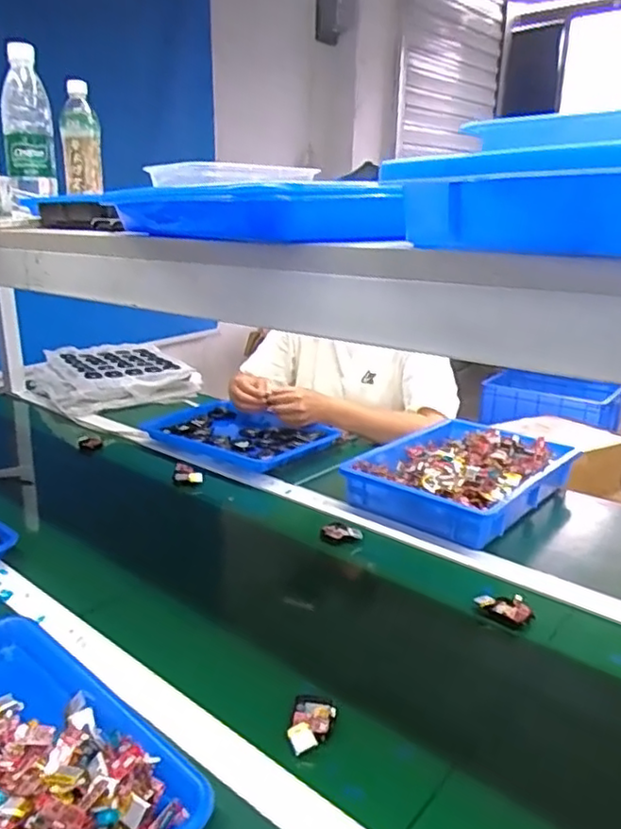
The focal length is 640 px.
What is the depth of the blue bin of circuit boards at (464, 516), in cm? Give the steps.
Edges: (340, 473), (579, 454)
Actual size ~ 38.3 cm
Size in pixels = sqrt((579 - 340)**2 + (473 - 454)**2) = 240 px
Depth = focal length * actual size / size in pixels = 640 * 38.3 / 240 = 102.1 cm
